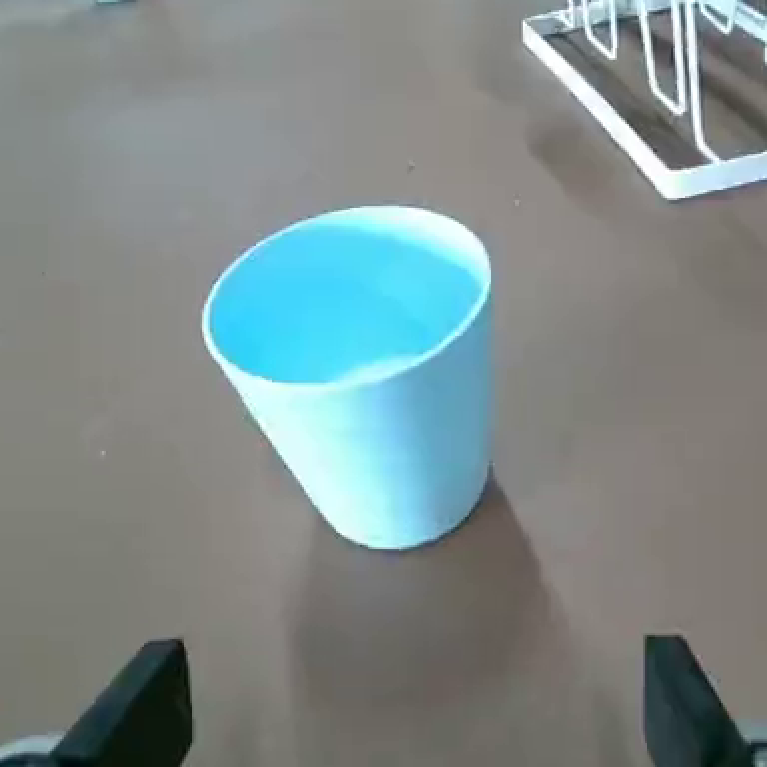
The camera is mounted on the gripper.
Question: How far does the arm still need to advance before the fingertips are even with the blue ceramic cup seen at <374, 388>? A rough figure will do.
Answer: Approximately 0.03 meters.

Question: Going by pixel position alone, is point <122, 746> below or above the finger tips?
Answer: Below.

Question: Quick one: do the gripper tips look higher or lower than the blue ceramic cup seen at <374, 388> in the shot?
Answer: Lower.

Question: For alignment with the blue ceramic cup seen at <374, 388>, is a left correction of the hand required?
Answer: Yes.

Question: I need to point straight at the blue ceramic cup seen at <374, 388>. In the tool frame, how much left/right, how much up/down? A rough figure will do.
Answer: Left: 0.01 meters / up: 0.05 meters.

